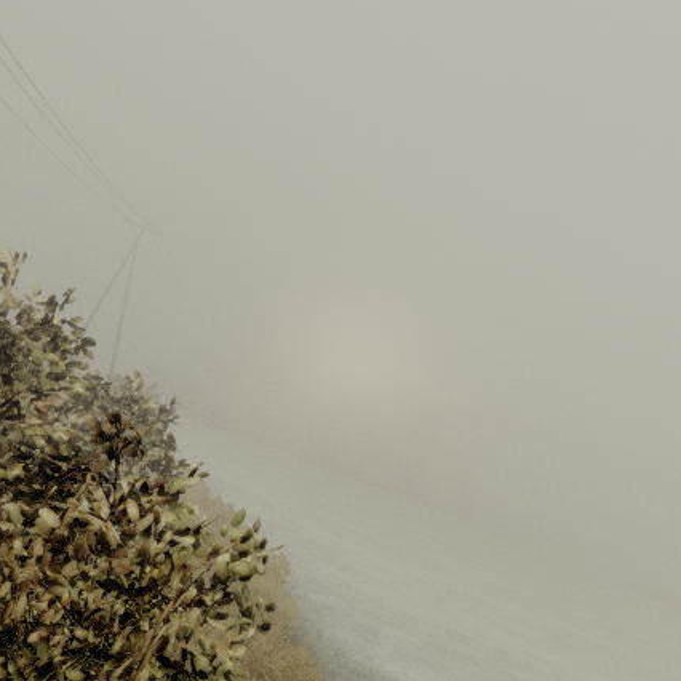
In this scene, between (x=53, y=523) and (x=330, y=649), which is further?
(x=330, y=649)

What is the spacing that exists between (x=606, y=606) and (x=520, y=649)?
81.8 ft

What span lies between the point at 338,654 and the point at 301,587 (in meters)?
3.24

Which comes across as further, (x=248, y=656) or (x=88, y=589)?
(x=248, y=656)

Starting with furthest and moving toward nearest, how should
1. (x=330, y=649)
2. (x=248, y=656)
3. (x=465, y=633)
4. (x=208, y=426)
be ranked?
(x=208, y=426), (x=465, y=633), (x=330, y=649), (x=248, y=656)

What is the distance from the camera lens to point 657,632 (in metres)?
32.7

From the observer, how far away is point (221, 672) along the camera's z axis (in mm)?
2944

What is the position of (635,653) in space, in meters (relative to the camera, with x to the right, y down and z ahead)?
(12.89, 13.51, 23.41)

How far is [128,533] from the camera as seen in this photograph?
271 cm

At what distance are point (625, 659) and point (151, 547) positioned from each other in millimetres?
25060

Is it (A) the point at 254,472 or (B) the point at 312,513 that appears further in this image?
(A) the point at 254,472

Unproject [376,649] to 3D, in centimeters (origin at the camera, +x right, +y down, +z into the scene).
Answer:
(73, 602, 1070)

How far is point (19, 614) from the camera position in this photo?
2.14 m

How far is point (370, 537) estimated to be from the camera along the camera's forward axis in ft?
83.8

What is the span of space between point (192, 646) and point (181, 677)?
4.16 metres

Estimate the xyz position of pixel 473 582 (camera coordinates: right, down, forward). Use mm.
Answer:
(6238, 11130, 24805)

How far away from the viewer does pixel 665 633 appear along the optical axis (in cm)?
3337

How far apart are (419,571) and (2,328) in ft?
65.2

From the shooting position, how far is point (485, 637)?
604 inches

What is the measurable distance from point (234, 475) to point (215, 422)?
107 feet

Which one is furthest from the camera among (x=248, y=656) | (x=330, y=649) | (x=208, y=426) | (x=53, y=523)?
(x=208, y=426)
